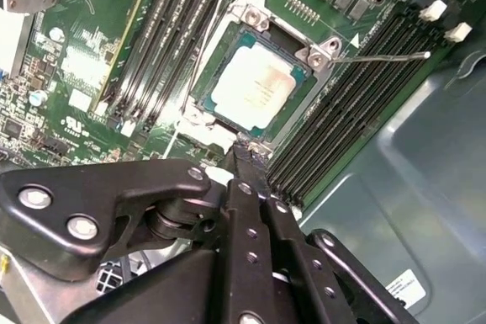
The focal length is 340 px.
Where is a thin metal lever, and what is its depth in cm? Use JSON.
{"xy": [385, 57], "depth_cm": 15.7}
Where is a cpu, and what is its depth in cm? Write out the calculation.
Location: (261, 82)
Edge pixels: (232, 119), (275, 54)
Span in pixels = sqrt((275 - 232)**2 + (119 - 54)**2) = 78 px
Real span ~ 4.8 cm
Depth = focal length * real span / span in pixels = 340 * 4.8 / 78 = 20.9 cm
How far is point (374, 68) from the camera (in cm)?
20.5
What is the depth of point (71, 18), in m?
0.20
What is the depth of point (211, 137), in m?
0.23
